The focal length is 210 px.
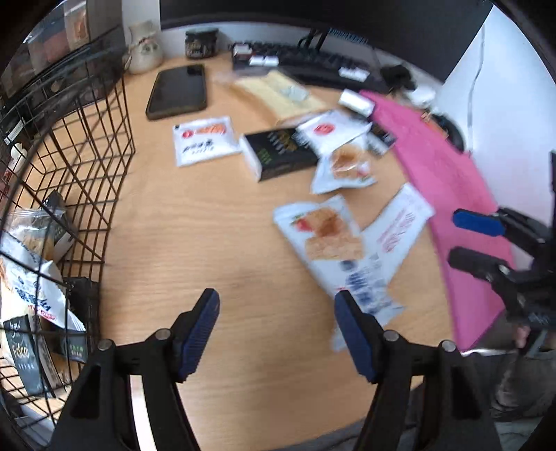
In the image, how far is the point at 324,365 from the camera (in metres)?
0.135

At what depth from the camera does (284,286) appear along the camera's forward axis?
15.5cm

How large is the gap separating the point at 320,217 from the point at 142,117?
0.810 ft

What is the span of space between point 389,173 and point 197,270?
9.13 inches

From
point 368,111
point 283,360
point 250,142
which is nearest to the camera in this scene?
point 283,360

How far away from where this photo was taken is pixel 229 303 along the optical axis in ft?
0.470

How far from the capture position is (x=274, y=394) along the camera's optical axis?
0.122 m

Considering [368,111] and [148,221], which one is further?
[368,111]

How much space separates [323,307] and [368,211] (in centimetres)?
10.4

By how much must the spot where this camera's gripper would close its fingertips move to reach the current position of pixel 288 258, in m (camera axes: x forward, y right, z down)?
(0.033, 0.010, -0.017)

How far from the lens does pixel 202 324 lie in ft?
0.286

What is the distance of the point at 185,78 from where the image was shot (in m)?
0.230

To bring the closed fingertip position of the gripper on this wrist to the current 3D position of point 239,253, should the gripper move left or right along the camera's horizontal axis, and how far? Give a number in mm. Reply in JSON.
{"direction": "left", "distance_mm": 27}

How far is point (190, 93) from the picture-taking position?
0.215 m

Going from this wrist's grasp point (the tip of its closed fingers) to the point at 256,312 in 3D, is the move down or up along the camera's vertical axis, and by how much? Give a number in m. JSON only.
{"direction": "down", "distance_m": 0.020}

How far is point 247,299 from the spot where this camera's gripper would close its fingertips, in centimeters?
2.8

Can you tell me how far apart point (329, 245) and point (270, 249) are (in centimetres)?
4.5

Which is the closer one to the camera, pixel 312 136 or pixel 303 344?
pixel 303 344

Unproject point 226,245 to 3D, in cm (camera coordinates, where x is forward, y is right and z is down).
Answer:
(15.9, -3.7, 0.7)

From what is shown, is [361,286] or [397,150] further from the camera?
[397,150]

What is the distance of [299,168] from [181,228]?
0.118 m

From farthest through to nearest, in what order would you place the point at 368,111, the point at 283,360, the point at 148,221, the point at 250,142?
the point at 368,111, the point at 250,142, the point at 148,221, the point at 283,360

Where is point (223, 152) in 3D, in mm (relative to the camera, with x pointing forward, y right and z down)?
(190, -49, -79)

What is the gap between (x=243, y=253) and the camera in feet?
0.521

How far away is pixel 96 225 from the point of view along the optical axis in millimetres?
143

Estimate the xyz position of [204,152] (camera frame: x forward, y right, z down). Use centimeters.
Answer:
(18.6, -6.8, -8.0)

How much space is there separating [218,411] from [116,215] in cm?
18.0
